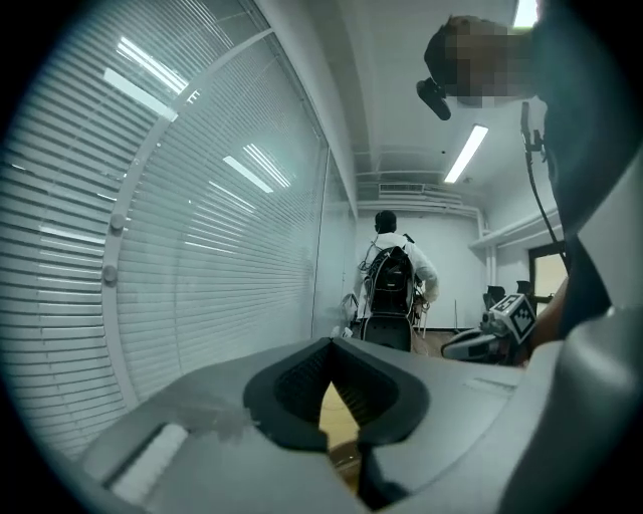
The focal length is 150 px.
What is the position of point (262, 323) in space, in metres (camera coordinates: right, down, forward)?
(-0.286, 0.294, 0.627)

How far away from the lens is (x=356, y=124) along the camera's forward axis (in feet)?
6.210

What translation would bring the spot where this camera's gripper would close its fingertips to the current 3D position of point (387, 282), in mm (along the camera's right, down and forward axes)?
(392, 102, 835)

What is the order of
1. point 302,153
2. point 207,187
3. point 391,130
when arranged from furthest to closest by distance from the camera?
1. point 391,130
2. point 302,153
3. point 207,187

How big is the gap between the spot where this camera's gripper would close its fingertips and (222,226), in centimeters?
49.6

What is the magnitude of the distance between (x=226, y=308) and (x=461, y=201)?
4.274 meters

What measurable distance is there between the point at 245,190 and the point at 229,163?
0.376ft

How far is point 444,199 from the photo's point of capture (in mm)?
2735

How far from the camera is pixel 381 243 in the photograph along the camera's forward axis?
1048 mm

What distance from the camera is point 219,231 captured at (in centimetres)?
42.2

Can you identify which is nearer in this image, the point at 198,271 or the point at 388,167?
the point at 198,271

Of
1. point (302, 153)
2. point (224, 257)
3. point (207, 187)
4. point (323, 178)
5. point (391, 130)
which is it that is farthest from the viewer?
point (391, 130)

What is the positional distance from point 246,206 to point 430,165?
3258mm

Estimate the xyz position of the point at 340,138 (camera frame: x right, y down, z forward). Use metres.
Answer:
(0.175, -1.518, 1.596)

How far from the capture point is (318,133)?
3.462ft

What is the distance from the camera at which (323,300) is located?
1377mm

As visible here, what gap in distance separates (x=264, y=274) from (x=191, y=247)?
335 millimetres

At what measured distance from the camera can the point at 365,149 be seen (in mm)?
2334

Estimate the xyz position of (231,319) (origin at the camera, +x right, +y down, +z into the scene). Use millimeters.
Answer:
(-339, 219, 471)

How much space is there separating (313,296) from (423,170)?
313.8 centimetres

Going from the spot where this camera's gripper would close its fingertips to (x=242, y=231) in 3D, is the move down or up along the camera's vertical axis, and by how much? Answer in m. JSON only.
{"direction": "up", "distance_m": 0.156}

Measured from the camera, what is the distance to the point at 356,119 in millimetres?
1804

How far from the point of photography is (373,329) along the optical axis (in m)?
0.979

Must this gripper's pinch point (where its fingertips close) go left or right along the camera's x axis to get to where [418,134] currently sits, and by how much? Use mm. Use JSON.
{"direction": "right", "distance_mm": 1428}

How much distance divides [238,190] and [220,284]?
0.336 m

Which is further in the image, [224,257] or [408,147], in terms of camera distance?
[408,147]

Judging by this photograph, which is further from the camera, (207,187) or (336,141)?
(336,141)
